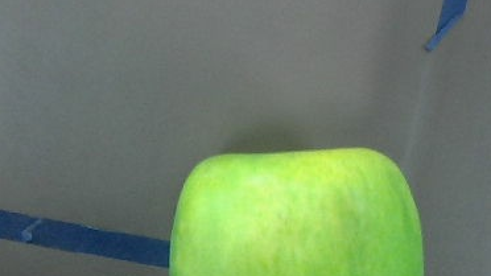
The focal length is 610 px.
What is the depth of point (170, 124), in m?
0.23
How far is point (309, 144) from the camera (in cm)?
23.7
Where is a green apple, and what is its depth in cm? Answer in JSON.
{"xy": [297, 246], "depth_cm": 17.8}
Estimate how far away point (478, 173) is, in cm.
25.0
